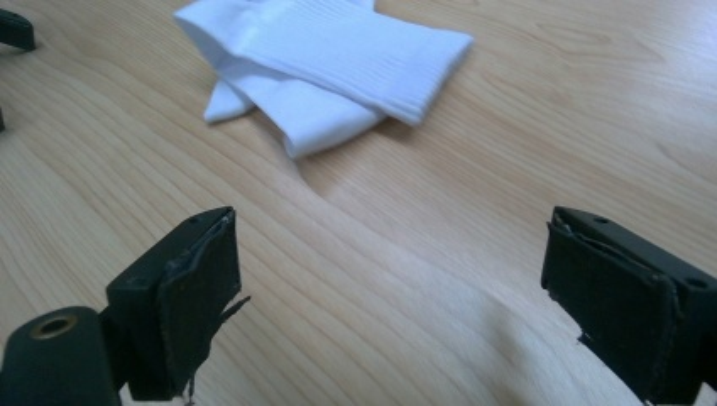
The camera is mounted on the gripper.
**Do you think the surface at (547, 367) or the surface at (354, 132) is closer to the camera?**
The surface at (547, 367).

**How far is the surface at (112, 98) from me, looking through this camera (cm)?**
23.7 cm.

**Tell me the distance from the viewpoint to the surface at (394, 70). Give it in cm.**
18.8 cm.

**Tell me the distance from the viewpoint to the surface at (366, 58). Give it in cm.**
19.9 cm.

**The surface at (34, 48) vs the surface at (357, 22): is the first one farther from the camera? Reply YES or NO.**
YES.

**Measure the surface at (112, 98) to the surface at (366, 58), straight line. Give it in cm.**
16.9 cm.

